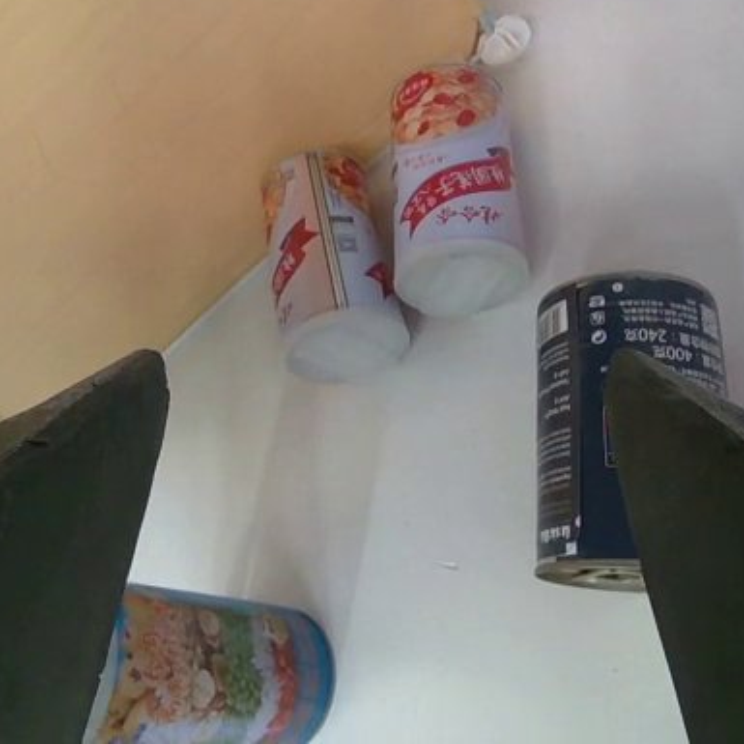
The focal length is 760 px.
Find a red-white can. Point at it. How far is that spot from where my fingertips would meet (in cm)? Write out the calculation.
Where the fingertips would meet: pixel (383, 365), depth ≈ 14.9 cm
Red-white can: pixel (460, 261), depth ≈ 35.6 cm
Forward = object depth − fingertip depth = 35.6 − 14.9 = 20.7 cm
Right of the fingertips ≈ 3.4 cm
Down from the fingertips ≈ -2.5 cm
Straight-line distance = √(forward² + right² + down²) = √(20.7² + 3.4² + (-2.5)²) = 21.1 cm
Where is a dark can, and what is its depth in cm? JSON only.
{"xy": [654, 314], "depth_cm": 27.8}
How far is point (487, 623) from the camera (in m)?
0.328
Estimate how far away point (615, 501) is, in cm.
25.1
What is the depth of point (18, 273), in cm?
42.0
